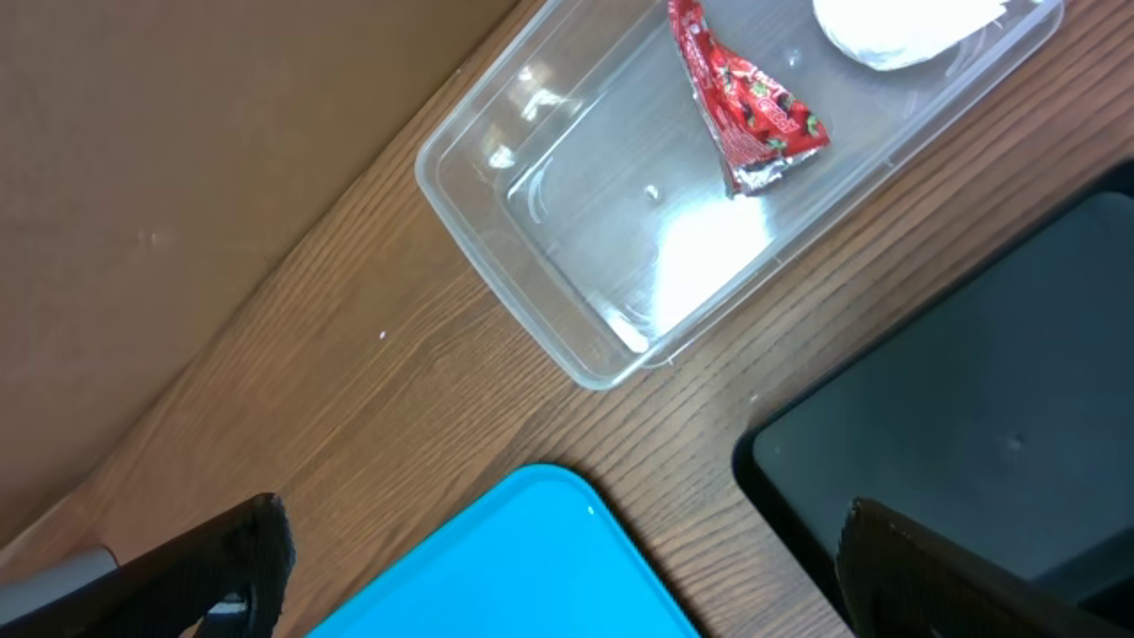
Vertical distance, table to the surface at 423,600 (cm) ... 0.0
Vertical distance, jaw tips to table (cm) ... 30.7
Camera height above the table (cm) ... 39.6
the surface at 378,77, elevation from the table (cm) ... 5.8
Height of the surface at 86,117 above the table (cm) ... 20.4
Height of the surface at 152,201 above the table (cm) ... 14.2
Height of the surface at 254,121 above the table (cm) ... 11.8
